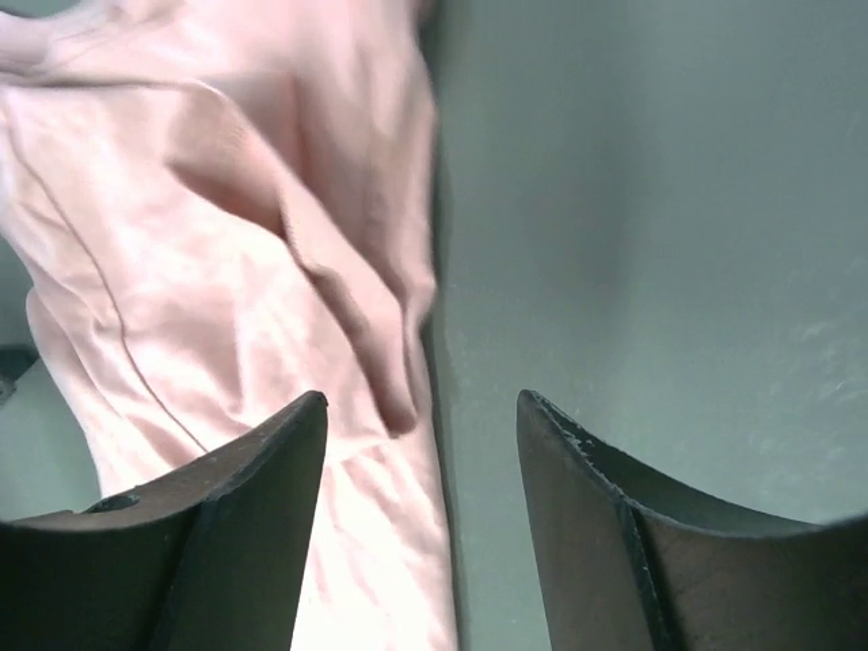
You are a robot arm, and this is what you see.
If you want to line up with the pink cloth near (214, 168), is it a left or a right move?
Left.
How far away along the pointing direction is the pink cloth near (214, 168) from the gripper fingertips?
I'd say 9.3 centimetres.
